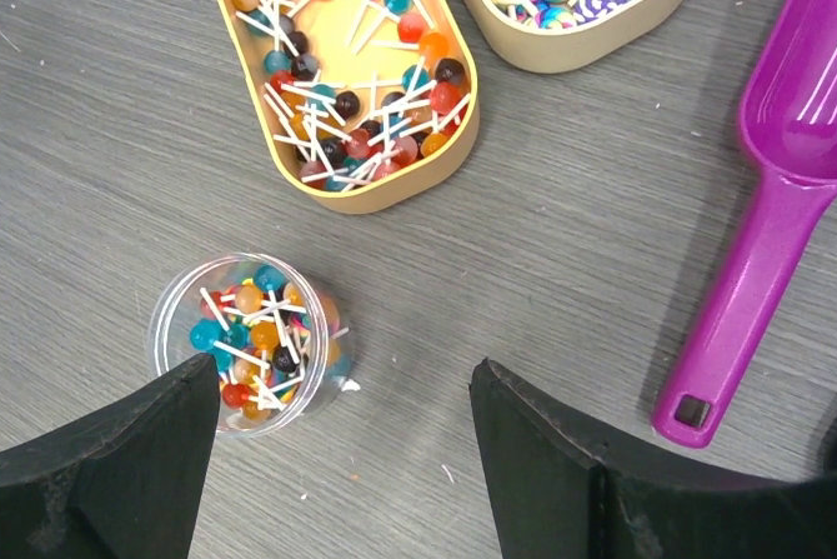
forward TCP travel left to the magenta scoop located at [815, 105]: 5in
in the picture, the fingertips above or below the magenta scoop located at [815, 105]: Below
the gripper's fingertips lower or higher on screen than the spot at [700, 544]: Higher
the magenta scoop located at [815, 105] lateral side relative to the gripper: Right
